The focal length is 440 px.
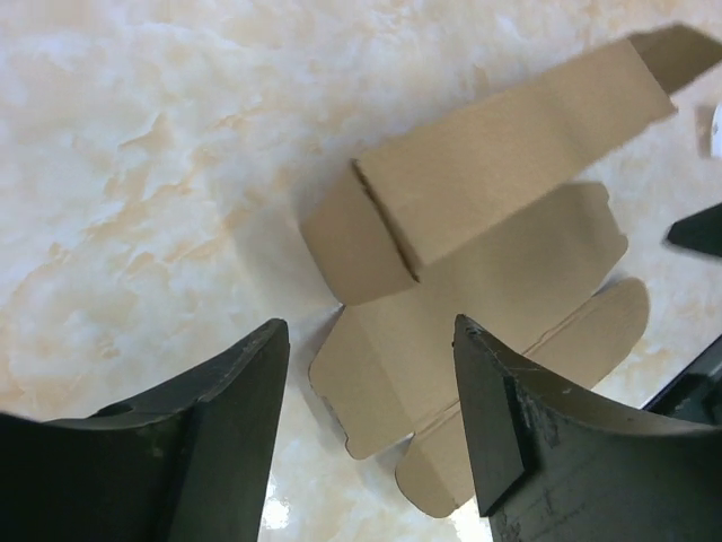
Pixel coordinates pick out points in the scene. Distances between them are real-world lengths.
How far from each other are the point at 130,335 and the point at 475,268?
203 mm

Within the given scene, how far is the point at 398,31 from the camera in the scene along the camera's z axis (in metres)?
0.28

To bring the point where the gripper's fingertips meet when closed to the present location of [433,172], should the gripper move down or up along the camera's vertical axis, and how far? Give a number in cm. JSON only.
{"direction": "up", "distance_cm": 5.8}

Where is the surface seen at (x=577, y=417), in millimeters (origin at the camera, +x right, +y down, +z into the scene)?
(33, 23, 69)

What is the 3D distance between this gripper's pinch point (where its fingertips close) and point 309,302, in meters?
0.10

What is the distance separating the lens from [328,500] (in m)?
0.24

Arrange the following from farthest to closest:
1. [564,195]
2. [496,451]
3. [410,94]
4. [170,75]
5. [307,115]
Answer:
[564,195], [410,94], [307,115], [170,75], [496,451]

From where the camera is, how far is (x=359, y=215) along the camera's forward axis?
0.18 metres

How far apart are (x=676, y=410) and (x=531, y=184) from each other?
28.9 cm

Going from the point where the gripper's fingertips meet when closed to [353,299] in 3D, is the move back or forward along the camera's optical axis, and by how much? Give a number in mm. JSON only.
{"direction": "forward", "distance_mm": 81}

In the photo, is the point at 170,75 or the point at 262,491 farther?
the point at 170,75

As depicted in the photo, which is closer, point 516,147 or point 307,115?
point 516,147

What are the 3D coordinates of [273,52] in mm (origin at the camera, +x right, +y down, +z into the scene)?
(-53, -124, 248)

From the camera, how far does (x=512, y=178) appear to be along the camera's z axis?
181 mm

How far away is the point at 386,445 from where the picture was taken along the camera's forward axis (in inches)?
9.98

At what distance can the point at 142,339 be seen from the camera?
0.693 ft

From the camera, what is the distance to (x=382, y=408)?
25.3 cm

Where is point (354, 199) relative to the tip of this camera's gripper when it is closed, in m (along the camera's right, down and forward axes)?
(-0.006, -0.048, 0.025)

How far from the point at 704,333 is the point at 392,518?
1.035 feet

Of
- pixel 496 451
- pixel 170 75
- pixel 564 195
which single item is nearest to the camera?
pixel 496 451

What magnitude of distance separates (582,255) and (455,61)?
0.546 feet

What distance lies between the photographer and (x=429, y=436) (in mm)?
264

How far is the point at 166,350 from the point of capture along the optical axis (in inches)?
8.46

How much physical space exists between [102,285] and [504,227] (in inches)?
9.49

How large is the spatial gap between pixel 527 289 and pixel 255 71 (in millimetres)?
220

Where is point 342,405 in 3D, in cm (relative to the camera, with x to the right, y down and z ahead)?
(-1.3, 7.0, 23.1)
